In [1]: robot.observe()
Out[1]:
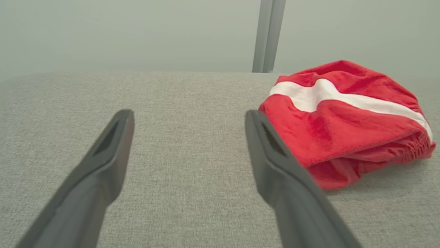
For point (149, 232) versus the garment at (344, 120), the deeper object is the garment at (344, 120).
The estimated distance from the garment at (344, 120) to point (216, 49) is 599 mm.
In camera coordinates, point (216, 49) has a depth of 812 mm.
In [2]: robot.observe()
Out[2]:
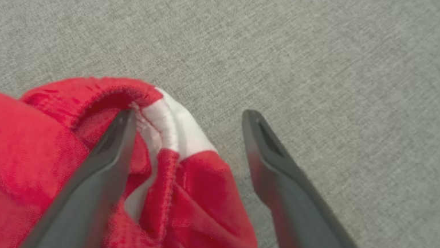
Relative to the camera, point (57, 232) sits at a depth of 59 mm.
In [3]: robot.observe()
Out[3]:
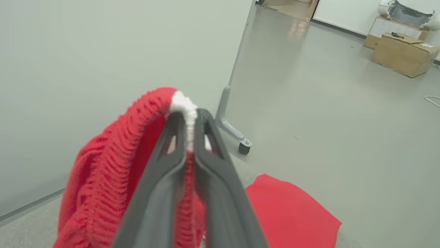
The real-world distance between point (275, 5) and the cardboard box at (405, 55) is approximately 2180 mm.
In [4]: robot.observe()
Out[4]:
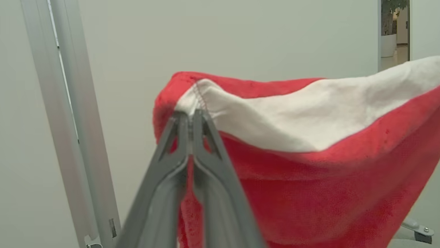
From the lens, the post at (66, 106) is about 371 mm away.
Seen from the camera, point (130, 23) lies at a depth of 422 mm.
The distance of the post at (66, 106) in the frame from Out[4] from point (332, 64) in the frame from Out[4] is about 705 mm.
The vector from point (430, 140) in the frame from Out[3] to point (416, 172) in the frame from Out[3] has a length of 475 mm.
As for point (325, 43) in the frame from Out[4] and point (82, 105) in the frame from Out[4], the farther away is point (325, 43) in the frame from Out[4].
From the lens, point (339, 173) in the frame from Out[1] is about 267 mm away.
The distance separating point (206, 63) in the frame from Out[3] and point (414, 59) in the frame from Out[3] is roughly 2683 mm.
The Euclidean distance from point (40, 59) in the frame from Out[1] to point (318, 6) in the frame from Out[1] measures 821 mm.
